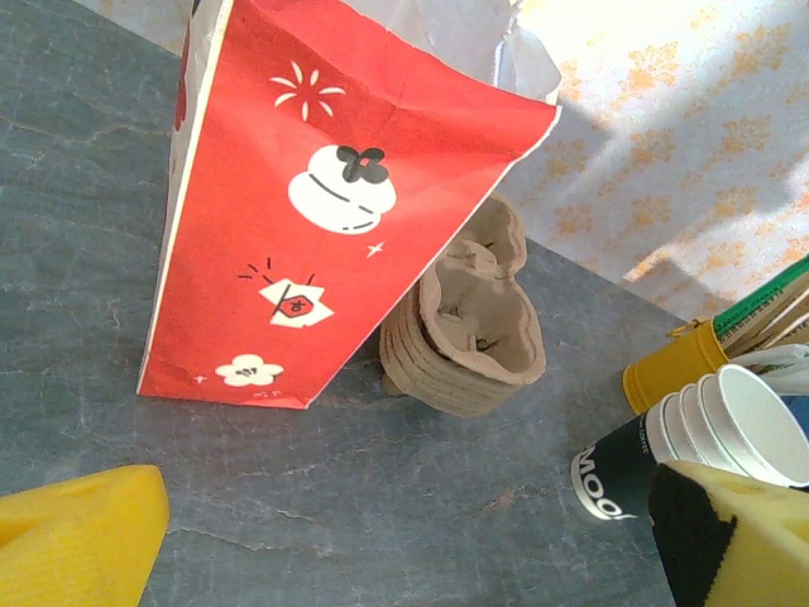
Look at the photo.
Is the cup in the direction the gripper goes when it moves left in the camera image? No.
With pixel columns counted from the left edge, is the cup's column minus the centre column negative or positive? Positive.
